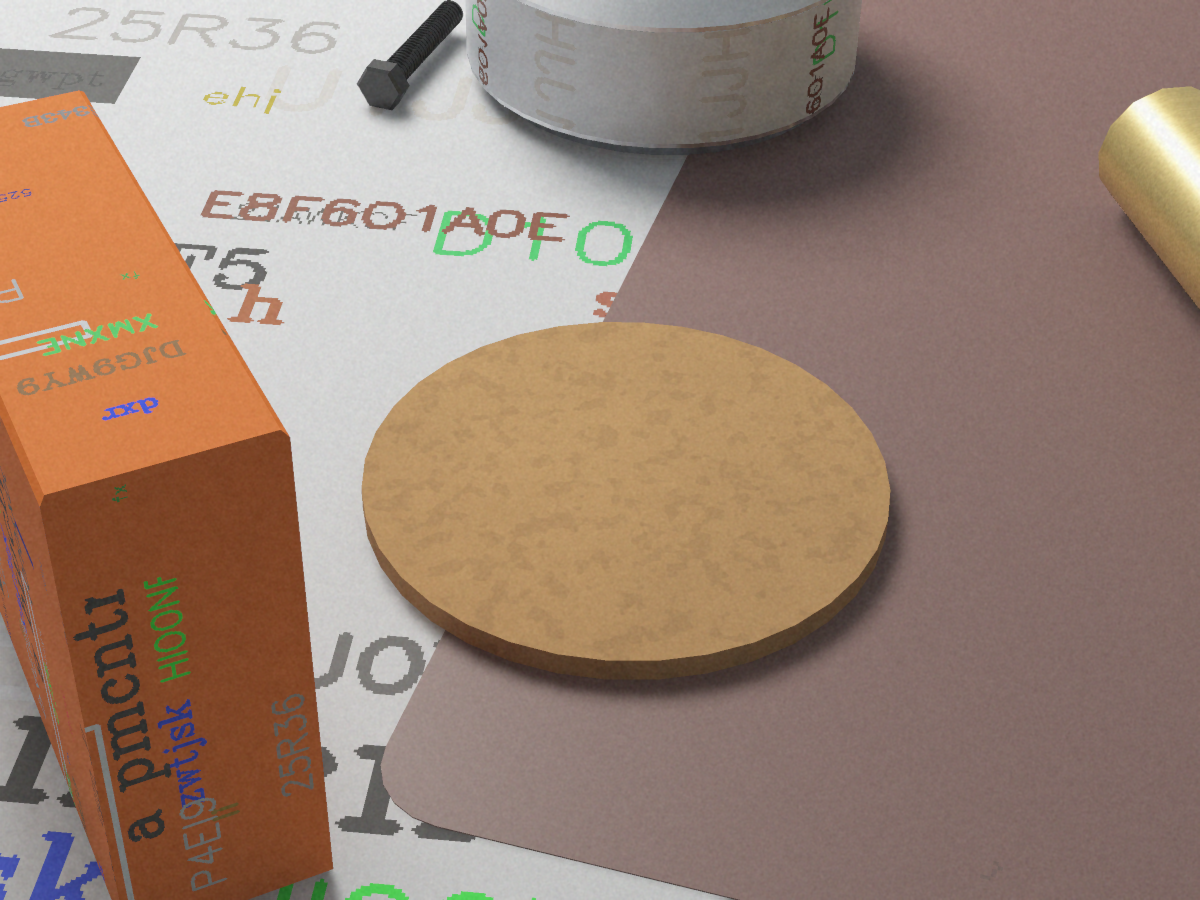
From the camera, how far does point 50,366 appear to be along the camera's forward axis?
0.241m

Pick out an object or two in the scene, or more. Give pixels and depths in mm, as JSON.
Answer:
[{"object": "coaster", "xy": [625, 500], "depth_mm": 335}]

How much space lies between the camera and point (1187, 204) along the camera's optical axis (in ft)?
1.235

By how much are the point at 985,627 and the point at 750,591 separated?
37 mm

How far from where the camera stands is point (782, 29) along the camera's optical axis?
41.2cm

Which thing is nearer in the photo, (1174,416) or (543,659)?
(543,659)

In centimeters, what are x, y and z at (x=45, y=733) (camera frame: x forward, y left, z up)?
(30.0, 8.0, -4.1)

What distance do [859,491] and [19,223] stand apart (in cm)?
14.2

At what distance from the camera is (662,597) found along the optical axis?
0.318 meters

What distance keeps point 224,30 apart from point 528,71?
8.5cm

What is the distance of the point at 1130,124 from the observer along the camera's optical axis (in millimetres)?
397

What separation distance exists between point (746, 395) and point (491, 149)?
0.100 m

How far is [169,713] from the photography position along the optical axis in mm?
250

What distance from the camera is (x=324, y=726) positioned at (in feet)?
0.989

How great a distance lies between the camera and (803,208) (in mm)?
412

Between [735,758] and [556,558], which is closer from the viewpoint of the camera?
[735,758]

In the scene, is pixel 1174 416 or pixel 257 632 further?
pixel 1174 416

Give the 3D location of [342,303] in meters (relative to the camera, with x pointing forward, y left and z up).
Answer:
(0.385, 0.048, 0.027)
